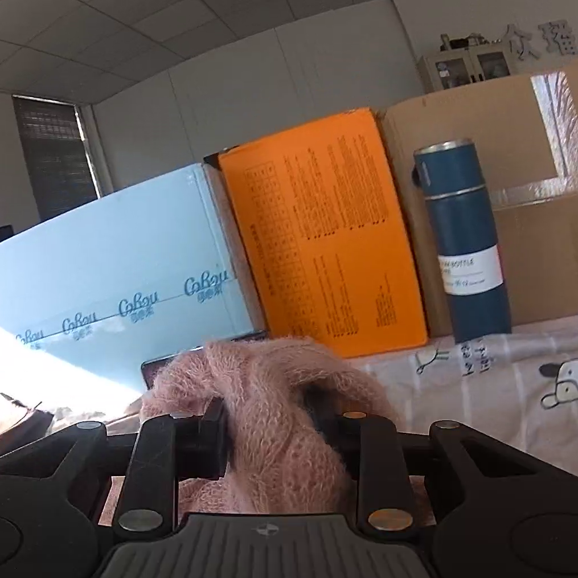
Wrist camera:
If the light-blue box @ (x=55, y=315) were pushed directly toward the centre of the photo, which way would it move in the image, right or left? right
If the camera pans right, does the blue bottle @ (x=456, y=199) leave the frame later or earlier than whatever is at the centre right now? later
